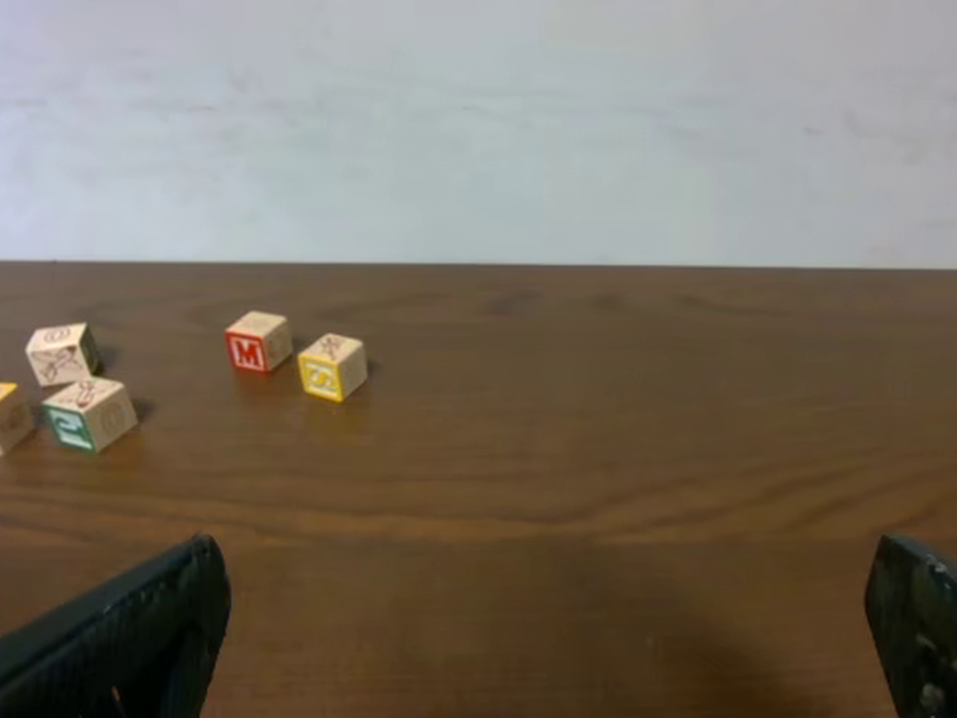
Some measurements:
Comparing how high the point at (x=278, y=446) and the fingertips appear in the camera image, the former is higher.
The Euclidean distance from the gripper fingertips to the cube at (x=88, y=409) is 36.1 cm.
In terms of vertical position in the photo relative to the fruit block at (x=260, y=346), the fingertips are further down.
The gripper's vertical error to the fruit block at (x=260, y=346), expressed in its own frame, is 9.9 cm down.
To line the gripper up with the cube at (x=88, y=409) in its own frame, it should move 25.0 cm left and 10.4 cm down.
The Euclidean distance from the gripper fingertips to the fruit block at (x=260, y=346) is 38.0 cm.
